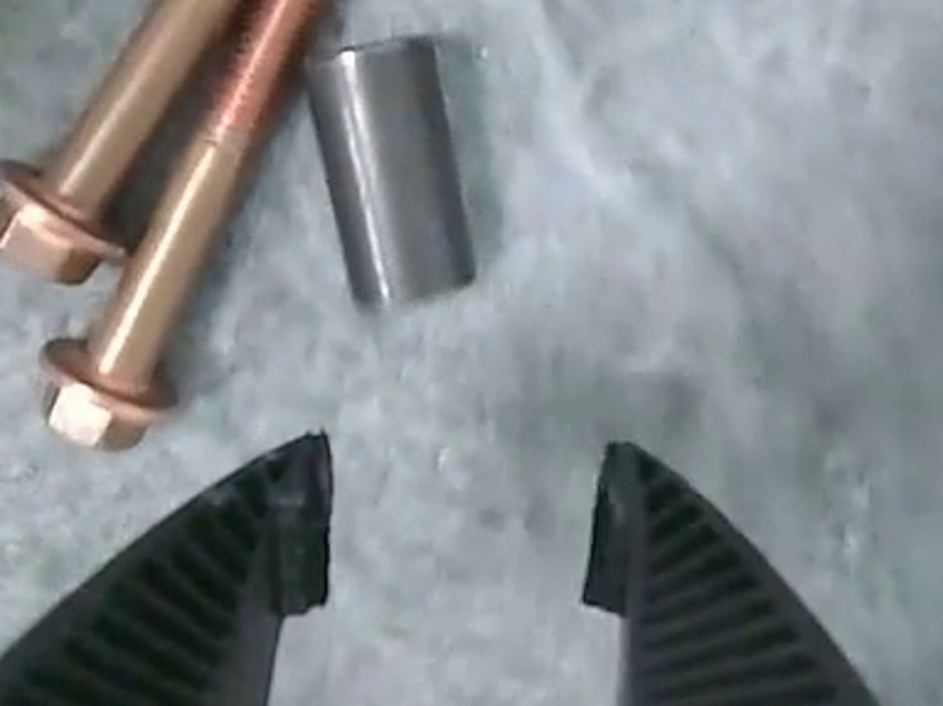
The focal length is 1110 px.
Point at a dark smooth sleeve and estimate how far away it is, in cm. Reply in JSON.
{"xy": [387, 170], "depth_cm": 14.9}
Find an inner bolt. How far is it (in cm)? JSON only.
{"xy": [195, 185], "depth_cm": 15.3}
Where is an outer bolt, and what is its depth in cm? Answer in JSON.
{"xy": [180, 15], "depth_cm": 14.8}
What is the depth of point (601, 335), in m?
0.168
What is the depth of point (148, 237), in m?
0.156
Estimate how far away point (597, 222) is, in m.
0.164
